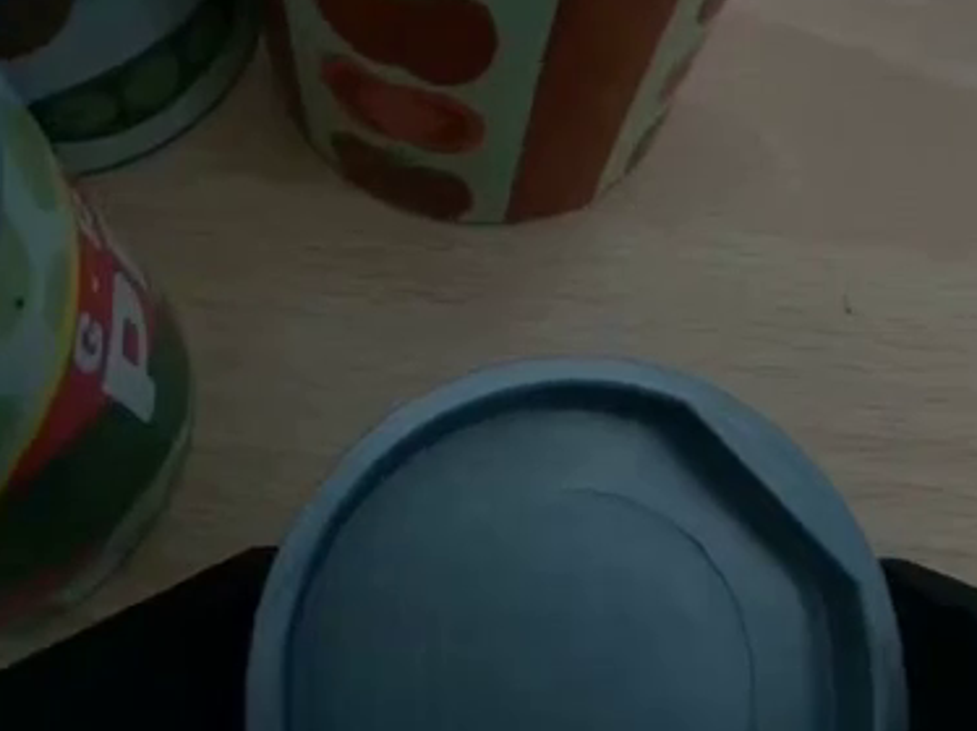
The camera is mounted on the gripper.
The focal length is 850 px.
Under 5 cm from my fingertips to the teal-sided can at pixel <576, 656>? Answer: yep
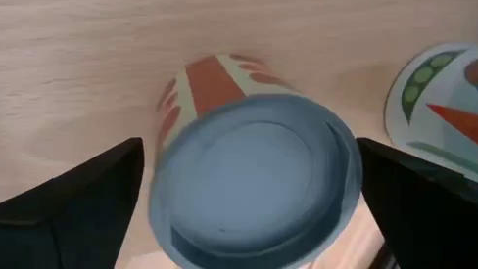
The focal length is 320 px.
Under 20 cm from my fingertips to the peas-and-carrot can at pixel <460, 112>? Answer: yep
